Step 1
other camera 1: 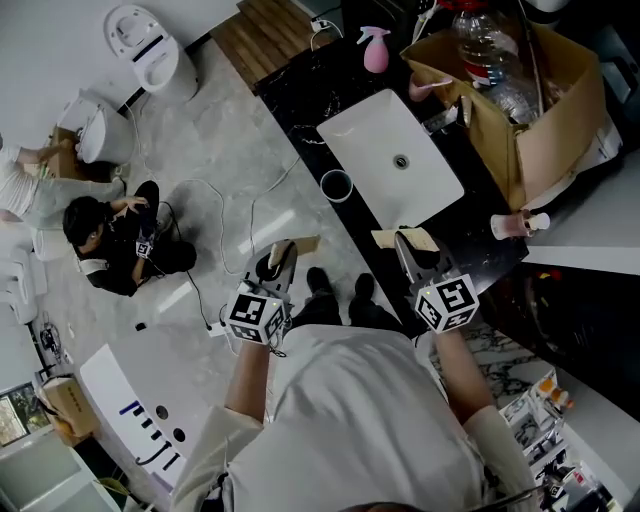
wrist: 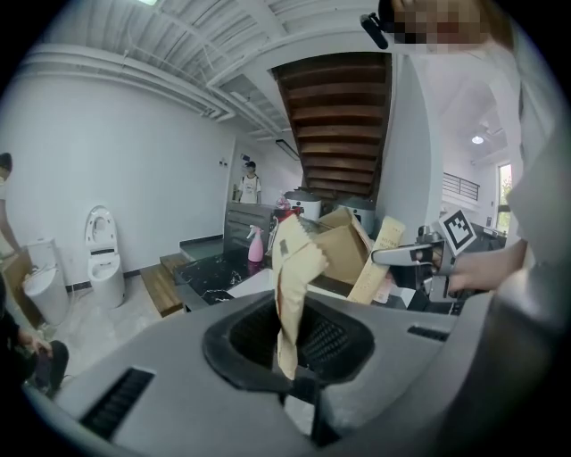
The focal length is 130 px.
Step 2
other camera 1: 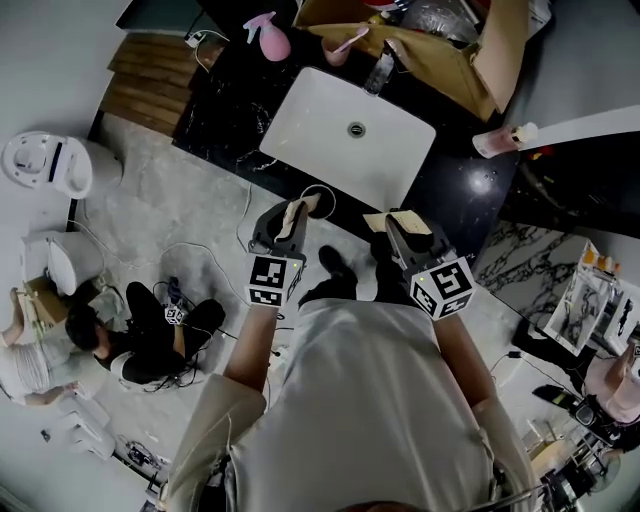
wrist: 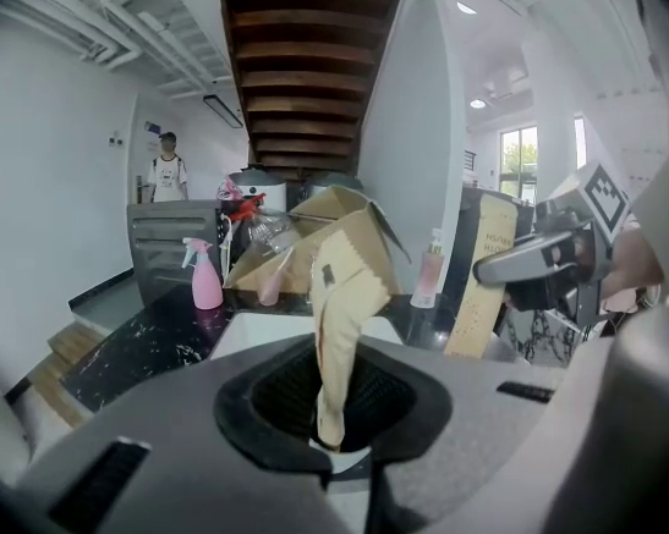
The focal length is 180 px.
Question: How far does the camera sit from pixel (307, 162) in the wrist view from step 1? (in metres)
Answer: That's 2.33 metres.

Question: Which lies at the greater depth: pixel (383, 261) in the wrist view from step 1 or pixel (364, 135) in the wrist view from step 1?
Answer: pixel (364, 135) in the wrist view from step 1

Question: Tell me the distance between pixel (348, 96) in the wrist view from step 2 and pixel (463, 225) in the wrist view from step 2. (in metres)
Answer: About 1.68 metres, straight-line.

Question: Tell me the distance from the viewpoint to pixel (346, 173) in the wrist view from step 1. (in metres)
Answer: 2.30 metres, roughly.

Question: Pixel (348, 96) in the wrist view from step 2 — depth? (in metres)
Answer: Around 1.41 metres.

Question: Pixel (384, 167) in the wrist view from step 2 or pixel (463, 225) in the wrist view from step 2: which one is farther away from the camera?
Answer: Looks like pixel (384, 167) in the wrist view from step 2.

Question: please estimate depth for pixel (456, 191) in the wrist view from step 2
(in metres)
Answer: About 0.78 metres from the camera.

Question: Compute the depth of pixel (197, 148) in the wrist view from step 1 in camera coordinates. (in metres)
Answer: Approximately 1.83 metres.

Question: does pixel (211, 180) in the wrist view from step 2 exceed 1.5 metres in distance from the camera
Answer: yes

